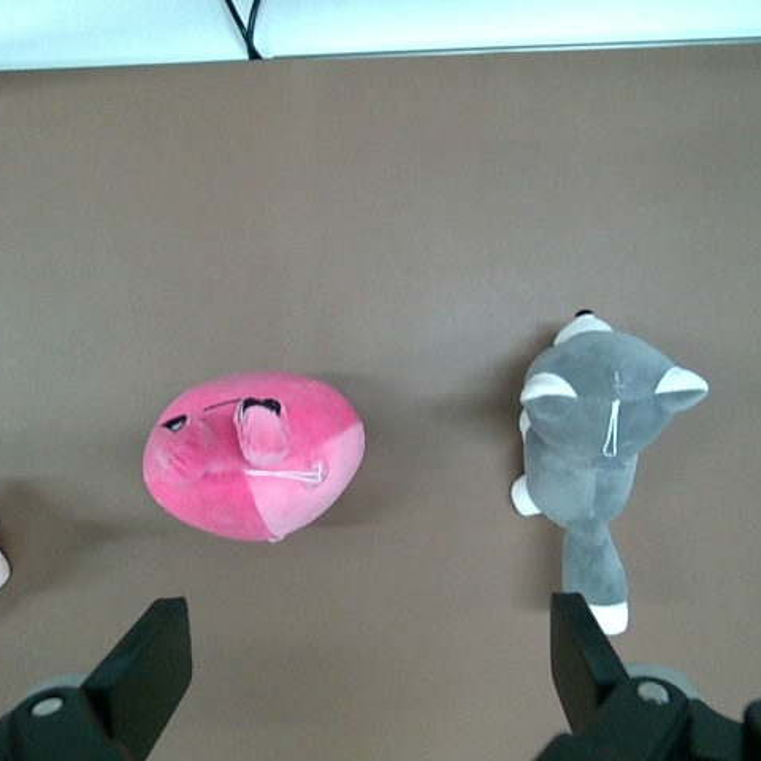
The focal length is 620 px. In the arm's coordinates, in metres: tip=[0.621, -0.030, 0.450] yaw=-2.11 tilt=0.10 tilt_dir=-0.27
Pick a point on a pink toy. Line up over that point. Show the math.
Pink toy: pixel (251, 452)
Where the gripper would land: (409, 434)
Gap right in the picture: about -0.106 m
Gap up in the picture: about 0.009 m, after correcting for the viewing angle (in raw pixels, the point is below the landing spot)
Picture right, in the arm's axes = (cos(yaw), sin(yaw)) = (cos(-2.11), sin(-2.11)) = (-0.513, -0.858)
Picture up, in the arm's axes = (-sin(yaw), cos(yaw)) = (0.858, -0.513)
Move = gap right * picture right + gap up * picture up = -0.106 * (-0.513, -0.858) + 0.009 * (0.858, -0.513) = (0.062, 0.086) m
Goal = tip + move = (0.621, -0.030) + (0.062, 0.086) = (0.683, 0.056) m
Distance to move = sqrt(0.062^2 + 0.086^2) = 0.106 m
Already lined up (within 0.02 m)? 0.106 >= 0.02, so no
